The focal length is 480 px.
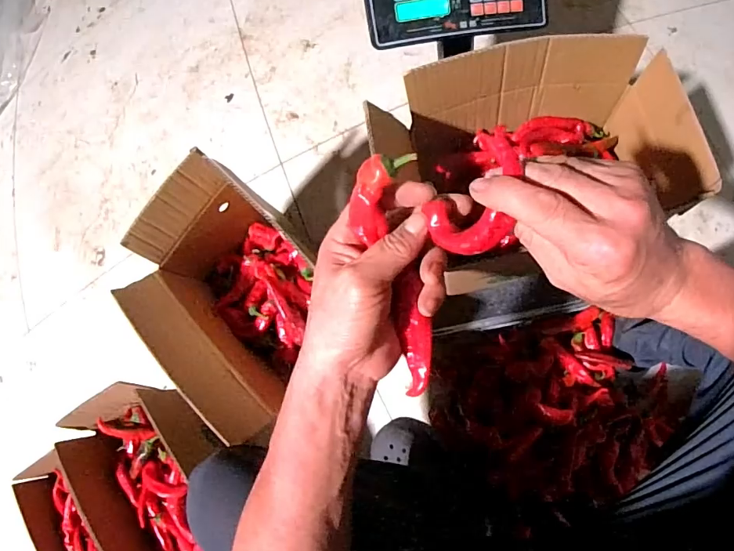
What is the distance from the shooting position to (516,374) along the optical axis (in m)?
0.65

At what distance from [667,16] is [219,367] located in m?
1.09

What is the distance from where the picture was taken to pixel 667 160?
0.51m

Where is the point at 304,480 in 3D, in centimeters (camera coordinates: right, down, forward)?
(-4.8, 13.7, 30.7)

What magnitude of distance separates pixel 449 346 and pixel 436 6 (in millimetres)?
503

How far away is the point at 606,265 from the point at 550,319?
0.51m

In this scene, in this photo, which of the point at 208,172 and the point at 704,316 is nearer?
the point at 704,316

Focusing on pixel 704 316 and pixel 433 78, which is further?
pixel 433 78

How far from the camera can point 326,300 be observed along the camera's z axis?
296mm

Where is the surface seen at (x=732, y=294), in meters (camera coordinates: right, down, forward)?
(0.222, 0.012, 0.233)

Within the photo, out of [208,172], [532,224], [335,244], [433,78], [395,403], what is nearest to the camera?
[532,224]

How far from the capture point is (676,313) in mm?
248

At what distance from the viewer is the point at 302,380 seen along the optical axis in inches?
12.26

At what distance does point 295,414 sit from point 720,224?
0.81 metres

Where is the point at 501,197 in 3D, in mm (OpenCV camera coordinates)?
(69, -41, 241)

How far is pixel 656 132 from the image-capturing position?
46.9cm

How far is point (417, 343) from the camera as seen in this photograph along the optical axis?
0.33 m

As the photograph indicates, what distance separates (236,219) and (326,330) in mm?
513

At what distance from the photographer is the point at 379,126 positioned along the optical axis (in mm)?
473

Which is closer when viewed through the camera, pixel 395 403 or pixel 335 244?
pixel 335 244

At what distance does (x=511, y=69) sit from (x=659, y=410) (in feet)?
2.02

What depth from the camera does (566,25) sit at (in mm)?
834

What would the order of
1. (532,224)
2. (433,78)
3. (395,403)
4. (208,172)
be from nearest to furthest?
(532,224) < (433,78) < (208,172) < (395,403)
